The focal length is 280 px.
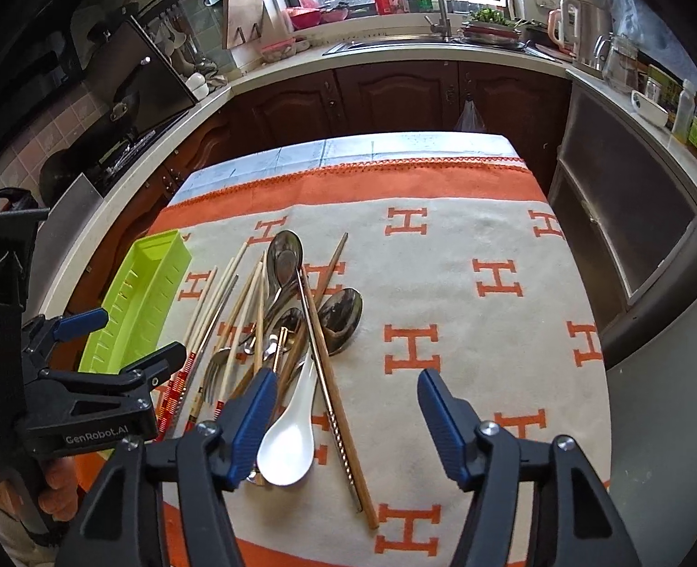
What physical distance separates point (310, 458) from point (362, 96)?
903 millimetres

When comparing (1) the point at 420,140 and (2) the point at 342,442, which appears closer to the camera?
(2) the point at 342,442

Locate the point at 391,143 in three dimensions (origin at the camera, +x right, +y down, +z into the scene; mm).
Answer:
(73, -238, 429)

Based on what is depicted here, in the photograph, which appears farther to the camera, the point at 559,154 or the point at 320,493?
the point at 559,154

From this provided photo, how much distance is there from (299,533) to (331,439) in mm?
87

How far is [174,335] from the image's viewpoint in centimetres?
28.5

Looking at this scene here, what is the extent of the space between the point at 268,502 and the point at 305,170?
439mm

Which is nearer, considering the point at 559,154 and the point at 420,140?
the point at 420,140

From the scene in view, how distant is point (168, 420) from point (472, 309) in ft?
1.048

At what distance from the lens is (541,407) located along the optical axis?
170 mm

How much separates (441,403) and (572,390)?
0.182 m

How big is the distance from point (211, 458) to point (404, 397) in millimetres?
169

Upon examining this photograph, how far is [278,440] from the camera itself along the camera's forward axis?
19.3 centimetres

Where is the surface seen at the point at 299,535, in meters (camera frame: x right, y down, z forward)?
(-0.038, 0.193, 0.149)

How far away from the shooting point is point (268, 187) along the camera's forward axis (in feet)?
1.351

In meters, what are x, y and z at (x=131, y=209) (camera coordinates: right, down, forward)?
(-0.473, -0.170, 0.464)

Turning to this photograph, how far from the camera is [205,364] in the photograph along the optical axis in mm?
256

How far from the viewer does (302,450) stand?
0.187 m

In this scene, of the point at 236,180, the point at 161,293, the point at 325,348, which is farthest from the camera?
the point at 236,180

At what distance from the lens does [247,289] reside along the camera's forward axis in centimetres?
29.7

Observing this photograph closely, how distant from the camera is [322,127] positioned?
83.5 cm

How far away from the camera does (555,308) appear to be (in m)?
0.214

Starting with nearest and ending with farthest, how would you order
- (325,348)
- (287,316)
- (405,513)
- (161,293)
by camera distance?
(405,513) < (325,348) < (287,316) < (161,293)
